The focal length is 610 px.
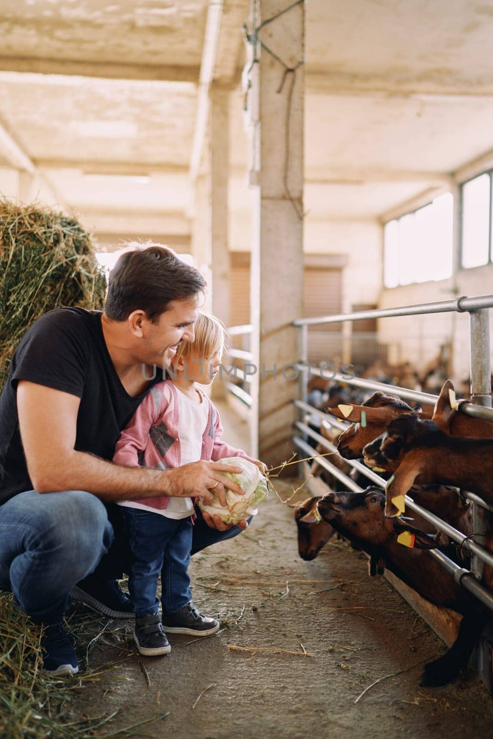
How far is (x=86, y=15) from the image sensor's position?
7.32 meters

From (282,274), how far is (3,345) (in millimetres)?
2538

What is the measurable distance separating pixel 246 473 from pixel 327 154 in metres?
11.9

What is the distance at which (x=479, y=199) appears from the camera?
510 inches

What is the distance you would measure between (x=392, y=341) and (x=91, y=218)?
8992 mm

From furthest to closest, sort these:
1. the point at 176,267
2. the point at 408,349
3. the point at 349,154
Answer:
the point at 408,349, the point at 349,154, the point at 176,267

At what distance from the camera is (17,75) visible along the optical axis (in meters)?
8.72

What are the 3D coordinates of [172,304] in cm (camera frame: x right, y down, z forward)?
(-24, -21, 199)

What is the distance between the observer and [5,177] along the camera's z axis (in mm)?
13703

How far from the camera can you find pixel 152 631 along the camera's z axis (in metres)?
2.05

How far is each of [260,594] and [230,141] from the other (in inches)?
358

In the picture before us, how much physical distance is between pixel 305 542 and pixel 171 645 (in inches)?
32.0

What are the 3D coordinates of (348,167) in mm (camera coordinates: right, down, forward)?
(2298, -4549, 13641)

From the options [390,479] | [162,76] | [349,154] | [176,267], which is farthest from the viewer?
[349,154]

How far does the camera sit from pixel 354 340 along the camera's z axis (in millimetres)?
17594

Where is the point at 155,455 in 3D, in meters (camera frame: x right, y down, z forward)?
(-0.32, 0.30, 2.12)

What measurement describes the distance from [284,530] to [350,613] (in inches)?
40.9

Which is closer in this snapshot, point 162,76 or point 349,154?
point 162,76

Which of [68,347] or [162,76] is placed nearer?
[68,347]

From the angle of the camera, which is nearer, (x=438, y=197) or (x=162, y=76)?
(x=162, y=76)

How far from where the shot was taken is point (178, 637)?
217 centimetres

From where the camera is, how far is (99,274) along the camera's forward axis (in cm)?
293

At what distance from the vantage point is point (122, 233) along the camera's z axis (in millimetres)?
18516
